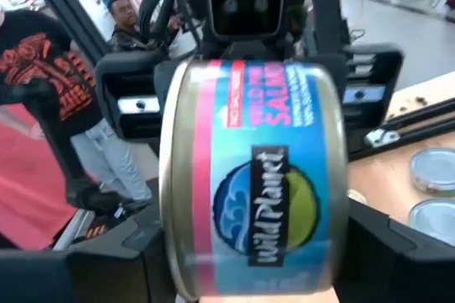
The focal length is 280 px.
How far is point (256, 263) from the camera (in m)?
0.072
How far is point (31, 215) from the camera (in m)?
2.288
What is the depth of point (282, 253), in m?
0.070
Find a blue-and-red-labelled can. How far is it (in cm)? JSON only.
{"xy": [254, 202], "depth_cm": 6.8}
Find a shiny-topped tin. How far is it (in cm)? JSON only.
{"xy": [443, 218], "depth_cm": 37.5}
